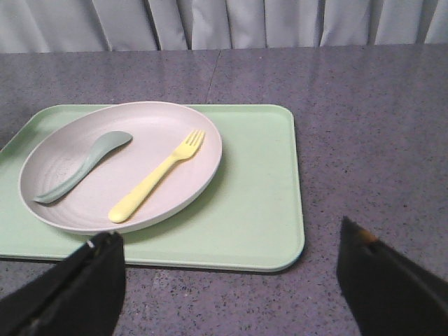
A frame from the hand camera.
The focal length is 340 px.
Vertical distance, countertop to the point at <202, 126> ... 0.9 inches
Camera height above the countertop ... 10.6 inches
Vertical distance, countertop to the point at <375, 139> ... 0.0 inches
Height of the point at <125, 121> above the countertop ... 0.6 inches
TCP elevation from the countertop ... 6.7 inches
